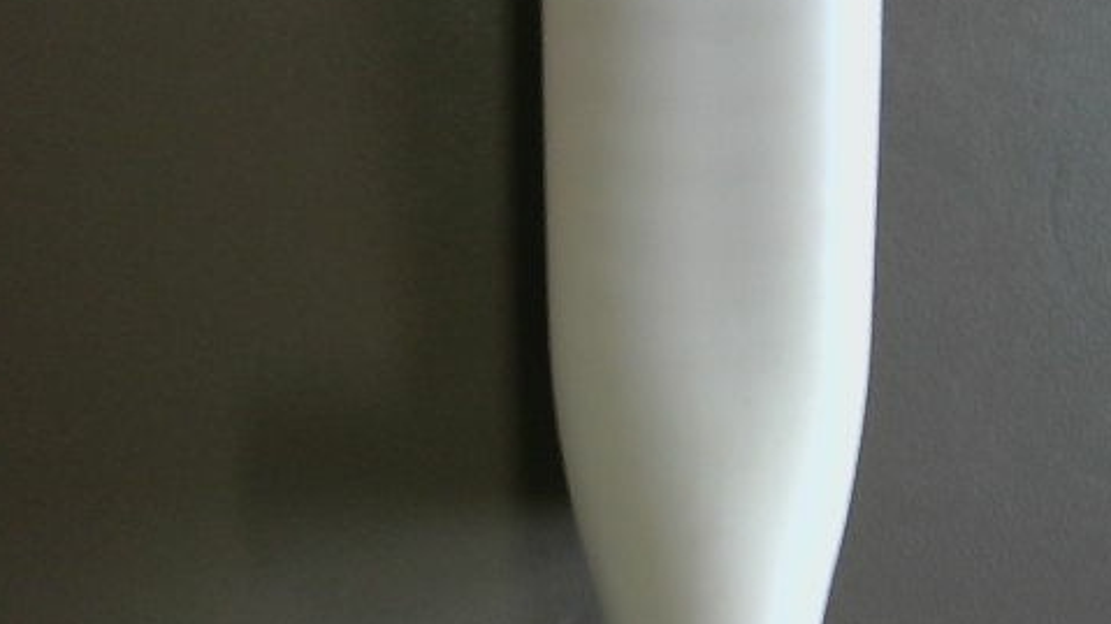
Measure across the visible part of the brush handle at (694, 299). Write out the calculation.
Actual span ≈ 3.9 cm
Edge pixels: (550, 299), (870, 299)
Span in the image = 870 - 550 = 320 px
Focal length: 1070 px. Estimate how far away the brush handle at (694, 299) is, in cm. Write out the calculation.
Depth = focal length * actual span / span in the image = 1070 * 3.9 / 320 = 13.0 cm
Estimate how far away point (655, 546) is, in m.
0.120
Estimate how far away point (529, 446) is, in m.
0.183
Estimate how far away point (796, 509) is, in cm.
12.0
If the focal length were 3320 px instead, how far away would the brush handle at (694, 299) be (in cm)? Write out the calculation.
Depth = focal length * actual span / span in the image = 3320 * 3.9 / 320 = 40.5 cm
